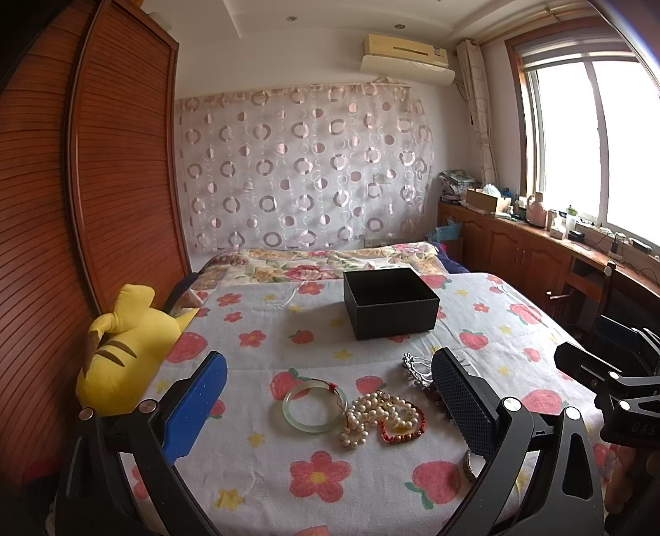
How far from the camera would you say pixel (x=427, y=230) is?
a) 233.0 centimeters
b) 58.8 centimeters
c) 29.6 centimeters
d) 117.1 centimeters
a
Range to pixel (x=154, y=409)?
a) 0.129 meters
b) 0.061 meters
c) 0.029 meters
b
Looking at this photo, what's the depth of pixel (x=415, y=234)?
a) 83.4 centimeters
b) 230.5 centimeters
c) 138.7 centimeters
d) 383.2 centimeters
b
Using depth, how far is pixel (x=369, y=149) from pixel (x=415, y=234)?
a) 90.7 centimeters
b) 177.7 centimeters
a
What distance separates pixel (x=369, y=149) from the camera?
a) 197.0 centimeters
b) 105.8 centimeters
a
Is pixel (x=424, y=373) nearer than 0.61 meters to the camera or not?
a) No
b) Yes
b
